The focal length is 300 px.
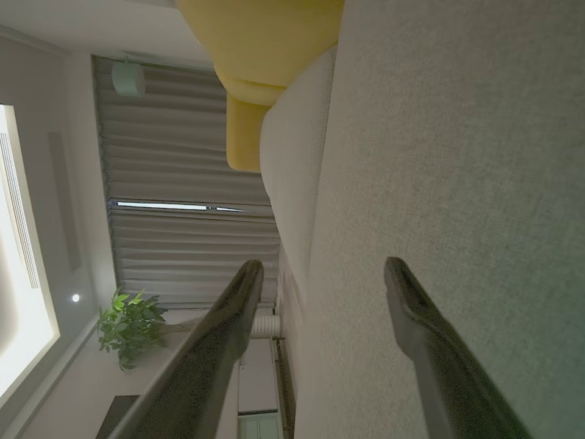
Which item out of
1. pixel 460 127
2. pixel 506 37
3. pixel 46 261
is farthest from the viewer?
pixel 46 261

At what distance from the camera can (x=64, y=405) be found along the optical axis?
8.669 ft

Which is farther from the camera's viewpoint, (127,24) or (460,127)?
(127,24)

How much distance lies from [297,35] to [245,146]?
87.41 inches

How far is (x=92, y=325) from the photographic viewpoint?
3.69 metres

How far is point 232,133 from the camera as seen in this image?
2.77m

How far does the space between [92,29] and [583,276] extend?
2.86 meters

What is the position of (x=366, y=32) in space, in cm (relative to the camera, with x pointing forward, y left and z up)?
(26.5, -6.4, 16.1)

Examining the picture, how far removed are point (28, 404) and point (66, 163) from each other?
7.665ft

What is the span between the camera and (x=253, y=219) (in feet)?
12.83

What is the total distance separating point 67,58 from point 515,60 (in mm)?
4160

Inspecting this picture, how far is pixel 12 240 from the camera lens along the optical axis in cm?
265.7

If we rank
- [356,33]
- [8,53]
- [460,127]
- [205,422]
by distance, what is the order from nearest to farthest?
1. [205,422]
2. [460,127]
3. [356,33]
4. [8,53]

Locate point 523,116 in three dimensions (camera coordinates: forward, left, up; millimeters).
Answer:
(108, -87, 39)

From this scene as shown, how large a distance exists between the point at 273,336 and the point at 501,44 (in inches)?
137.62

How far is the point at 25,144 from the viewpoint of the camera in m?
2.81

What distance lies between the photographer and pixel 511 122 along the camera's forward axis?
0.11m

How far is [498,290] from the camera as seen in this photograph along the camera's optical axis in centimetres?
11.2

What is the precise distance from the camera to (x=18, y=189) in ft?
8.86

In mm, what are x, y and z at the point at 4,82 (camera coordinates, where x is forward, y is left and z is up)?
(2539, 2276, 1082)

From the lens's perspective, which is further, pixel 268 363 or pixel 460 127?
pixel 268 363

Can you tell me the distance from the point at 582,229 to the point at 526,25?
0.08 m
